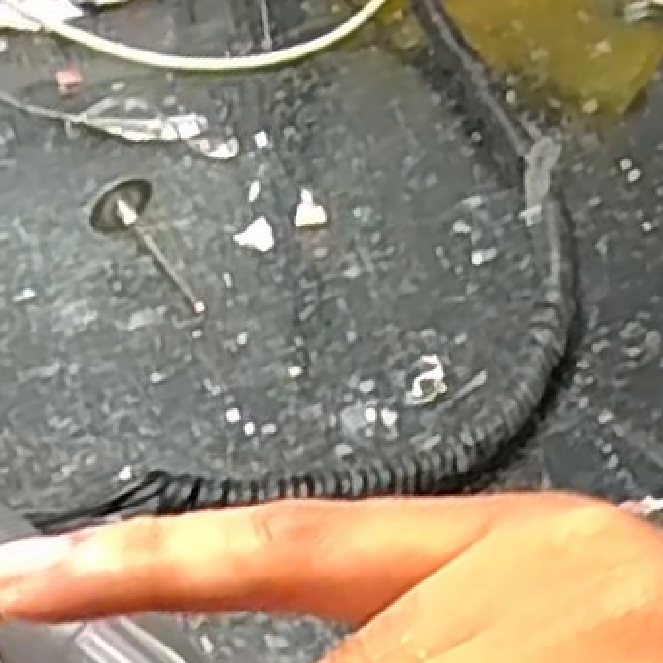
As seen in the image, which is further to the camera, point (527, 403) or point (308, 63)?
point (308, 63)

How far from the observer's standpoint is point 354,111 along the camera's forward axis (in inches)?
18.40

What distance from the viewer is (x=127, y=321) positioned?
388mm

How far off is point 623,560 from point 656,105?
315 millimetres

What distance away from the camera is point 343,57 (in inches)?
19.43

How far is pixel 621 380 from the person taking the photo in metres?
0.36

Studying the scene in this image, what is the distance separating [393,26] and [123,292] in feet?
0.56

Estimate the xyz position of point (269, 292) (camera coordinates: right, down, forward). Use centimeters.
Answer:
(-1.7, -1.1, 39.6)

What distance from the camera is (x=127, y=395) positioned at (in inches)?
14.43

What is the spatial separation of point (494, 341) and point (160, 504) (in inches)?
4.14

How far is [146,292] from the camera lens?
15.61 inches

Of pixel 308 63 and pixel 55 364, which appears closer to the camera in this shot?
pixel 55 364

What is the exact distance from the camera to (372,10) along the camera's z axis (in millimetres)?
509

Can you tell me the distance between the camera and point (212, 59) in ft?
1.61

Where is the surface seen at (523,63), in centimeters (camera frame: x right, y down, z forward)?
(6.8, -9.4, 48.1)

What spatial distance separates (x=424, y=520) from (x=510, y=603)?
24 millimetres

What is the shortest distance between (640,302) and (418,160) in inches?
3.73

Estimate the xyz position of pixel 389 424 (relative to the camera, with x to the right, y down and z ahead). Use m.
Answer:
(0.015, 0.024, 0.354)

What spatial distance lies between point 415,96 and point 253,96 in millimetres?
55

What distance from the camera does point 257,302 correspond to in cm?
39.3
